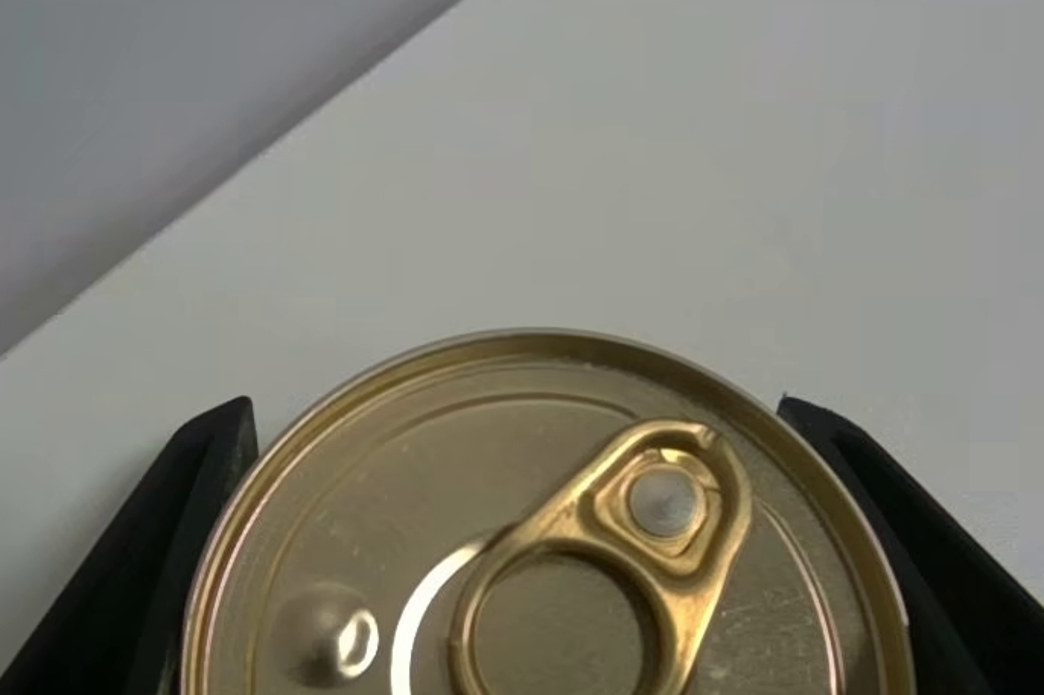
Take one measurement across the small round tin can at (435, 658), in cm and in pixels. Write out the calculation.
True span ≈ 6.5 cm
Endpoints: (178, 662), (911, 652)
Span in pixels = √((911 − 178)² + (662 − 652)²) = 733 px
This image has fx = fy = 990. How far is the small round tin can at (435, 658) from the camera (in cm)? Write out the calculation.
Depth = focal length × true span / span in pixels = 990 × 6.5 / 733 = 8.8 cm
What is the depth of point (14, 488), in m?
0.142
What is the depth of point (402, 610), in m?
0.091
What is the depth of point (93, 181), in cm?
15.2
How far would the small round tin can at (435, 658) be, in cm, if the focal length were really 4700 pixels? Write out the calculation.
Depth = focal length × true span / span in pixels = 4700 × 6.5 / 733 = 41.7 cm
